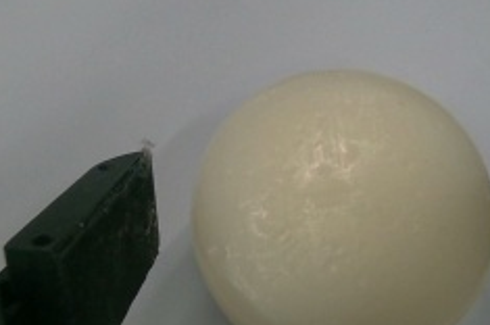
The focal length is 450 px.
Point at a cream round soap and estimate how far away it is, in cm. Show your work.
Position in the image: (343, 213)
Edges: (201, 174), (485, 269)
Apparent size = √((485 − 201)² + (269 − 174)²) = 299 px
Real size ≈ 6.2 cm
Distance from the camera = focal length × real size / apparent size = 450 × 6.2 / 299 = 9.3 cm
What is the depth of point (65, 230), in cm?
6.8
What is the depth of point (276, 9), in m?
0.155
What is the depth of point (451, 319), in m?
0.090
